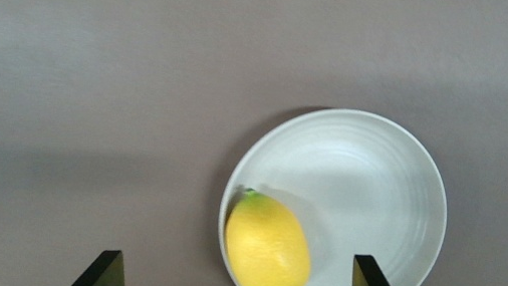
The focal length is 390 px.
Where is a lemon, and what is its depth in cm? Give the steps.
Pixel: (268, 246)
Edges: (227, 254), (305, 239)
Apparent size = √((305 - 227)² + (254 - 239)²) = 79 px
Real size ≈ 6.1 cm
Distance = focal length · real size / apparent size = 390 · 6.1 / 79 = 30.1 cm
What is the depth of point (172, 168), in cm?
33.2
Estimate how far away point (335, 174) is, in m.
0.339
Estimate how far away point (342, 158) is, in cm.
33.7
